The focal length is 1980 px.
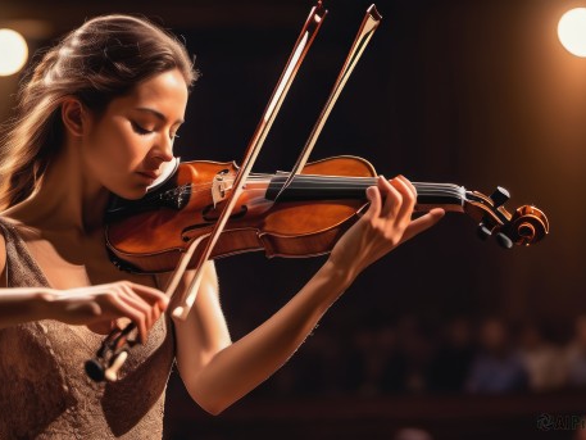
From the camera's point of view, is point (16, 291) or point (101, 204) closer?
point (16, 291)

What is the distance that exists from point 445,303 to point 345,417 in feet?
13.9

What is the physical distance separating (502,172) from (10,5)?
381 centimetres

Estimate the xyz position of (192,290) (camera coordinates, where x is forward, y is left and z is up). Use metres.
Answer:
(2.81, 0.14, -0.10)

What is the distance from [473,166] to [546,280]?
0.98 metres

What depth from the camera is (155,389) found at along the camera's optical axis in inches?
128

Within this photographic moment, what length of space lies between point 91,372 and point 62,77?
3.75ft

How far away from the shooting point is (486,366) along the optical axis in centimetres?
1057

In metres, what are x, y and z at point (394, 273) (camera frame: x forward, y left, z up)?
(14.46, -0.74, -0.39)

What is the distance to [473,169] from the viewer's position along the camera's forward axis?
46.6ft

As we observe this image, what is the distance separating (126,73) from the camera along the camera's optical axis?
3186 mm

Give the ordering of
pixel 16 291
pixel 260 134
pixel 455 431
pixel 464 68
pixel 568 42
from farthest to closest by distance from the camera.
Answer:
1. pixel 464 68
2. pixel 568 42
3. pixel 455 431
4. pixel 260 134
5. pixel 16 291

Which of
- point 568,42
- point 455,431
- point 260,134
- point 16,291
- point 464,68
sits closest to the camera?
point 16,291

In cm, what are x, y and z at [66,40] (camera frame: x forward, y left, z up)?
(346, 40, 31)

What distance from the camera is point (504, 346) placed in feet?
34.7

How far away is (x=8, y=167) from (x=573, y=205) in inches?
439

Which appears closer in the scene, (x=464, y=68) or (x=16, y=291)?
(x=16, y=291)

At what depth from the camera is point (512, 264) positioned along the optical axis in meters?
14.3

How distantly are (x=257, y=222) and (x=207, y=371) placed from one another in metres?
0.31

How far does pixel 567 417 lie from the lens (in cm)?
963

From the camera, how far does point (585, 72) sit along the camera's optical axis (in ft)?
44.5

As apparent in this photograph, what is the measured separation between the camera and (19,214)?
10.7 ft

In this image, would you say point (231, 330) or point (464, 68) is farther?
point (464, 68)
